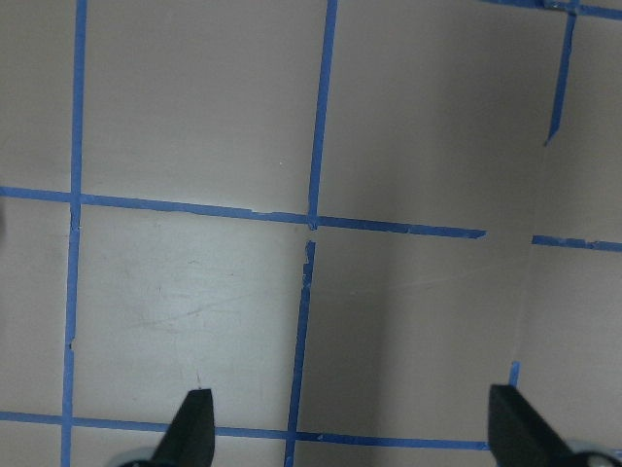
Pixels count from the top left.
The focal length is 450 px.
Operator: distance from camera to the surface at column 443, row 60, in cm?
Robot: around 45.6 cm
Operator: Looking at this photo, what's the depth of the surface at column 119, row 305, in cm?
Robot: around 47.0 cm
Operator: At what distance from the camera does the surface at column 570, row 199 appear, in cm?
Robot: around 48.0 cm
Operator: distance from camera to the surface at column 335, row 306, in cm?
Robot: around 48.1 cm
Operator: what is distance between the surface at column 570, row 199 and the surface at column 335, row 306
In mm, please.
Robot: around 275 mm
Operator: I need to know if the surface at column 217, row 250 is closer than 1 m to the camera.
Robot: yes
